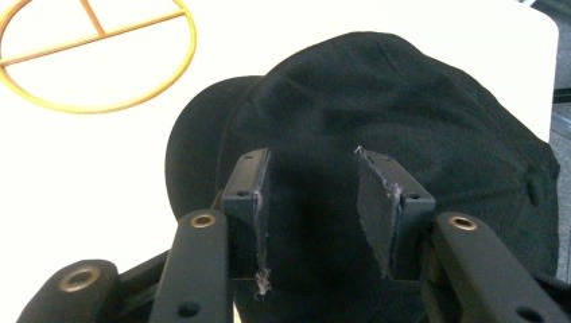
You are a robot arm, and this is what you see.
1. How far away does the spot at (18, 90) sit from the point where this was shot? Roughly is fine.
0.22 m.
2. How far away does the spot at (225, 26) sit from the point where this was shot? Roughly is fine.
0.29 m.
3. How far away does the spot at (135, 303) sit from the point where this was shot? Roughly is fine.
0.06 m.
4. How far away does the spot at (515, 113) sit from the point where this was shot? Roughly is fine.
0.29 m.
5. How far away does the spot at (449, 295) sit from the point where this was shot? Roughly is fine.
0.07 m.
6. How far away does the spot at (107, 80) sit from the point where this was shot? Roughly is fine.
0.24 m.
